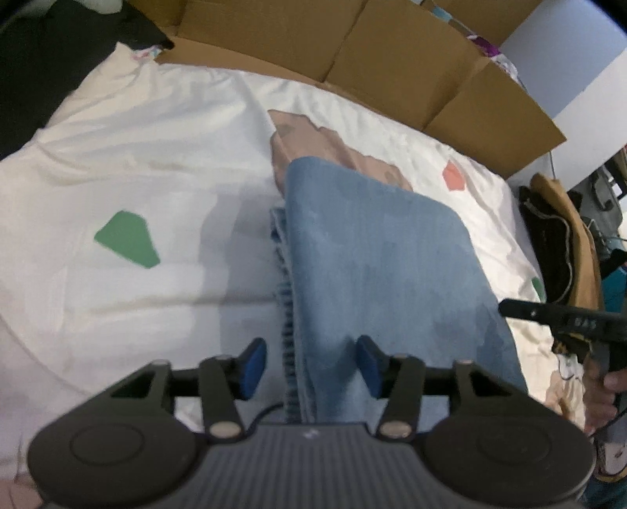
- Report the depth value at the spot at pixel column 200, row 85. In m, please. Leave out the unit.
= 0.271
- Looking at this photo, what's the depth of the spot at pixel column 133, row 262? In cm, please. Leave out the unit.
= 17.4
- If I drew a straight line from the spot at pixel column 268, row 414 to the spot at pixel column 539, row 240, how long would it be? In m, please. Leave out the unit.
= 0.541
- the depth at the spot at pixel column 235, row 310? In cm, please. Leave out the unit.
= 19.3
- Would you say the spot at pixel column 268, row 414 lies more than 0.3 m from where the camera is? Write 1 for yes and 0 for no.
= 0
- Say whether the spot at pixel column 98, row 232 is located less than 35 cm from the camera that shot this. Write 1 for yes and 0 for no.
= 1
